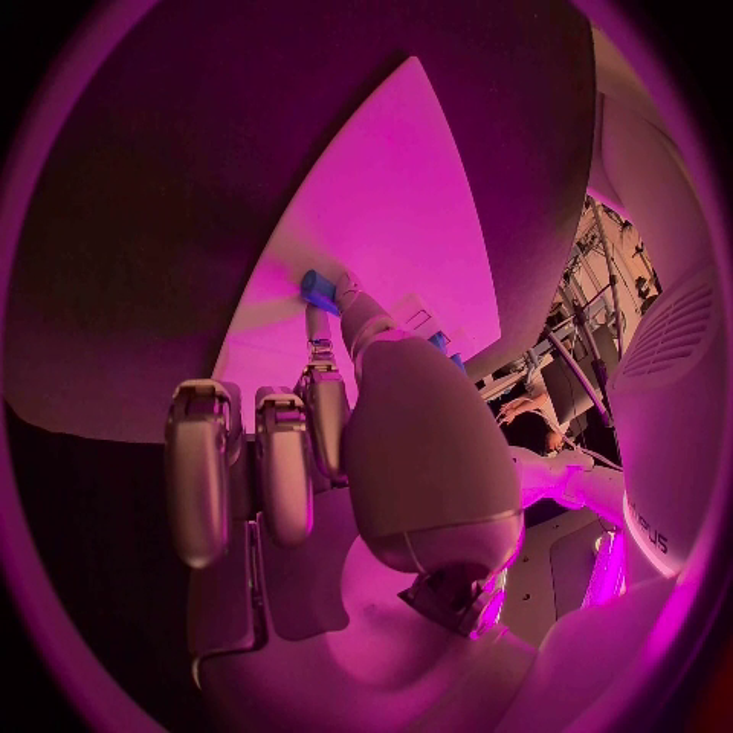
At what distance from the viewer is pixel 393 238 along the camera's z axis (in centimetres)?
11.4

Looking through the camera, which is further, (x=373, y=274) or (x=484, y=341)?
(x=484, y=341)

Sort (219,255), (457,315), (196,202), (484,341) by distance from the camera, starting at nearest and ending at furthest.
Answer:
(196,202), (219,255), (457,315), (484,341)

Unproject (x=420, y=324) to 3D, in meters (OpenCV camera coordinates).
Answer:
(0.053, -0.029, 0.177)

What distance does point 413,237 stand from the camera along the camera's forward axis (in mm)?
117

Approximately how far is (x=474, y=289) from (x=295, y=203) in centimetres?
17.9

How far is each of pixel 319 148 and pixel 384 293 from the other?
9.5 centimetres

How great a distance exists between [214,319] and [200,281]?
0.028 meters

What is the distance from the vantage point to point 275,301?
0.400 feet

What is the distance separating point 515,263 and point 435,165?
0.154 metres

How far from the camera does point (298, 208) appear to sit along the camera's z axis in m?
0.083

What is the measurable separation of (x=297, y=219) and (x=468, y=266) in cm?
14.1

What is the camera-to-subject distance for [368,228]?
0.104 meters

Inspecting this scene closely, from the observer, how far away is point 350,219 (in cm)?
9.7

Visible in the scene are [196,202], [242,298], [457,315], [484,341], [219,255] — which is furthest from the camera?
[484,341]

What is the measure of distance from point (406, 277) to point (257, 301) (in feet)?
0.342

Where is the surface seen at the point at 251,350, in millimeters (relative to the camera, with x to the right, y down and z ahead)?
(-87, -9, 150)

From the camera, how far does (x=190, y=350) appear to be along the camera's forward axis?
0.128 metres

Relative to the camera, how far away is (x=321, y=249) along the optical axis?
0.345 feet

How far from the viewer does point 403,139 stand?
7.1cm

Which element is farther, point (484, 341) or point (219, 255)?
point (484, 341)

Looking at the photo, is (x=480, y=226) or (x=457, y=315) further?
(x=457, y=315)

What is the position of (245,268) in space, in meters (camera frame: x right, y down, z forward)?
(-0.064, -0.043, 0.099)
